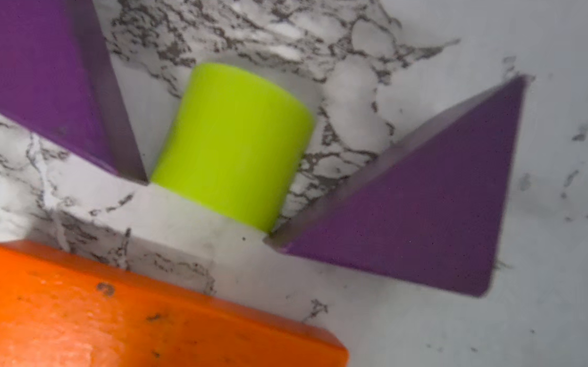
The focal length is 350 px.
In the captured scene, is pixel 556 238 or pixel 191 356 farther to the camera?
pixel 556 238

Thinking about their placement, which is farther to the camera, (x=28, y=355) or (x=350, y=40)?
(x=350, y=40)

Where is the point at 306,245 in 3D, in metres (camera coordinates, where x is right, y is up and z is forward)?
(0.002, -0.011, 0.068)

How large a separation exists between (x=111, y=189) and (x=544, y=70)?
4.78 inches

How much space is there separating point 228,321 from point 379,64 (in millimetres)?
75

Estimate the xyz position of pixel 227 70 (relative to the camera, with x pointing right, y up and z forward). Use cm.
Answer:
(-1.6, 2.4, 8.2)

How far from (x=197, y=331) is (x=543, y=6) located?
0.121 metres

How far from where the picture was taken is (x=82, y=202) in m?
0.088

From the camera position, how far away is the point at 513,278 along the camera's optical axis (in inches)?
4.23

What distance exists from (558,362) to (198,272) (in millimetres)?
101

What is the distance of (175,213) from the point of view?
92 mm

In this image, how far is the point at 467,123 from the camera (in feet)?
0.250

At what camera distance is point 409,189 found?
7.3 centimetres

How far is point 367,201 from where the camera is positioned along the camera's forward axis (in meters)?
0.071

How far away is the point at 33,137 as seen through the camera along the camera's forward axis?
0.087m

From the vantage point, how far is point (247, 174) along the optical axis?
0.266ft

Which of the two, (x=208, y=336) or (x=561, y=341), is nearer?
(x=208, y=336)
